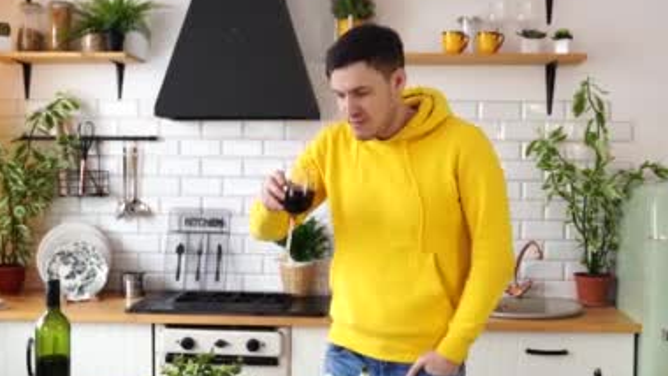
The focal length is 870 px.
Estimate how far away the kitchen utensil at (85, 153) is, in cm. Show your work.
Opposite edges: (87, 121), (84, 195)
Actual size ≈ 32.6 cm
Size in pixels = √((87 - 84)² + (195 - 121)²) = 74 px
Distance = focal length · actual size / size in pixels = 870 · 32.6 / 74 = 383.3 cm
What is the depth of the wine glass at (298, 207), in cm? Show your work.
Opposite edges: (299, 184), (293, 259)
Actual size ≈ 17.1 cm
Size in pixels = √((299 - 293)² + (259 - 184)²) = 75 px
Distance = focal length · actual size / size in pixels = 870 · 17.1 / 75 = 198.4 cm
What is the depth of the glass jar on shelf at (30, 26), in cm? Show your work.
Opposite edges: (32, 1), (29, 51)
Actual size ≈ 20.9 cm
Size in pixels = √((32 - 29)² + (51 - 1)²) = 50 px
Distance = focal length · actual size / size in pixels = 870 · 20.9 / 50 = 363.7 cm
